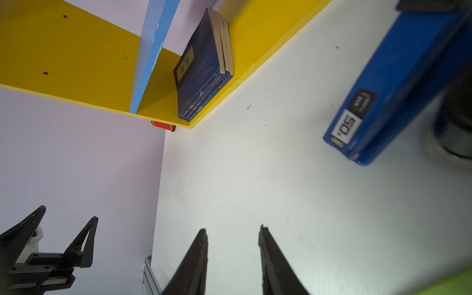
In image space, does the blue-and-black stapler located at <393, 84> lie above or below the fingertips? above
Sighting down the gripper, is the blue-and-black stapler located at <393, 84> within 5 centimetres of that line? nope
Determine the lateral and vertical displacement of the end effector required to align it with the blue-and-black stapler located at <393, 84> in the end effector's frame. 3.7 inches to the right and 2.9 inches up
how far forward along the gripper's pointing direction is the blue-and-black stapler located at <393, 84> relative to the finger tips 1.5 inches
